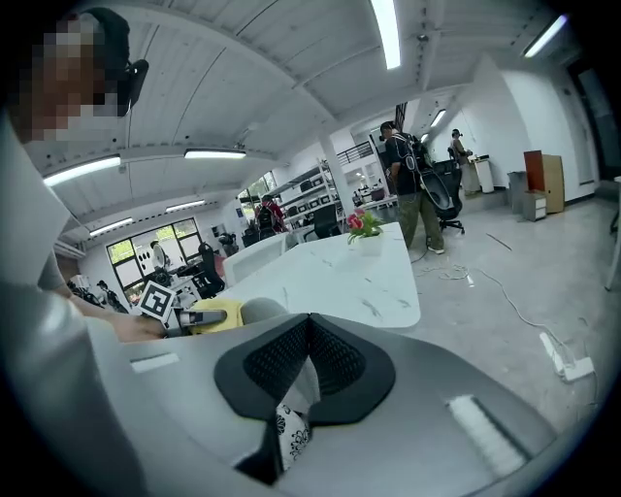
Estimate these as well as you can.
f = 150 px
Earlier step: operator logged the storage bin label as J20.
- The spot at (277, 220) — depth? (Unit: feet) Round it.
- Approximately 8 ft
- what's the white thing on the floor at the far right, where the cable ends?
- a power strip
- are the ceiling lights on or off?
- on
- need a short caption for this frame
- Wrist view of a busy workshop
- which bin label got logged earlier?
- The logged bin label was J20.
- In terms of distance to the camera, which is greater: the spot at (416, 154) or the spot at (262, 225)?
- The spot at (262, 225)
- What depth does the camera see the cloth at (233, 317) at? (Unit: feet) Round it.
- Approximately 1 ft
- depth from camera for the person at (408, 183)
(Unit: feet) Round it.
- Approximately 5 ft
